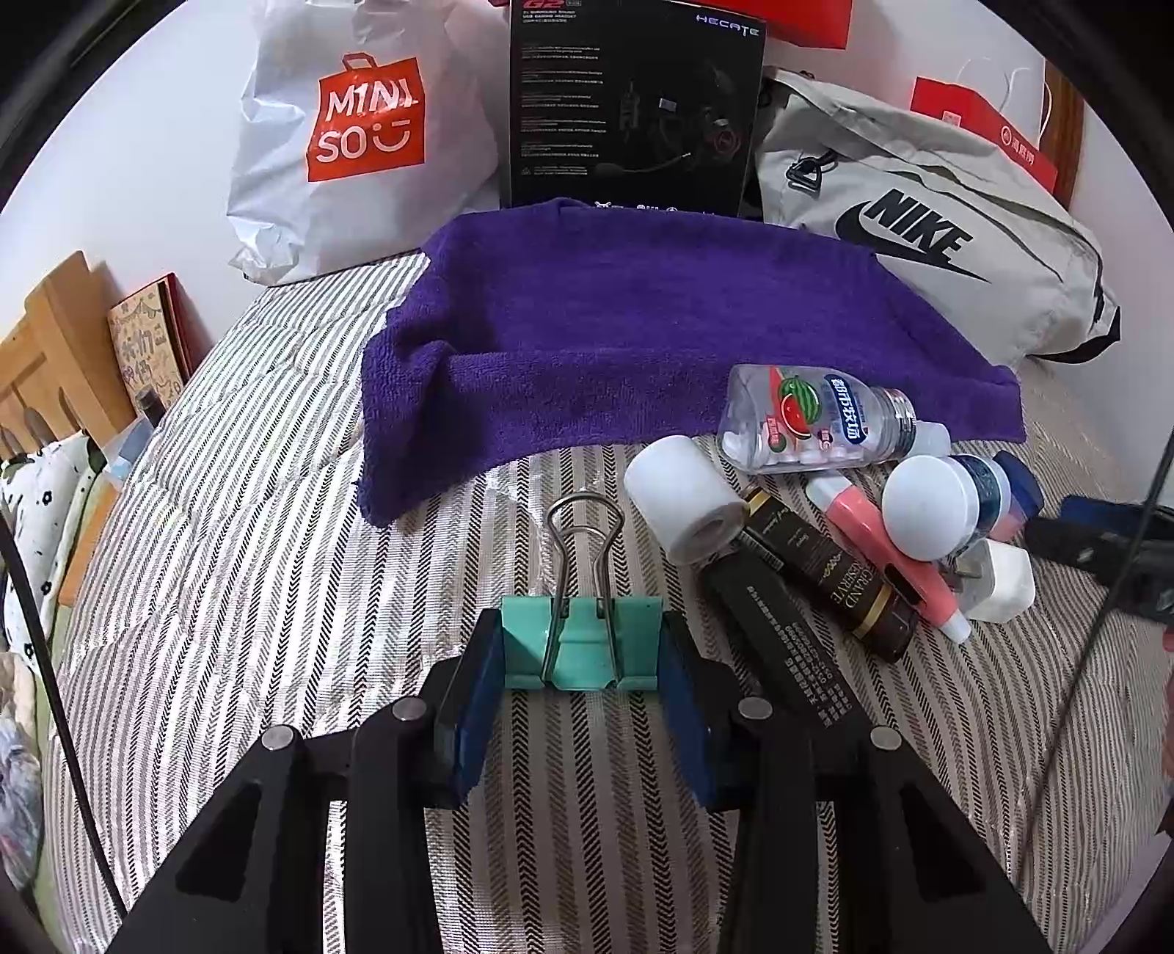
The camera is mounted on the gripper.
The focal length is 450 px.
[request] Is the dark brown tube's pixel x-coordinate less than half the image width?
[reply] No
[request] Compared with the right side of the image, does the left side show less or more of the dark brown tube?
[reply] Less
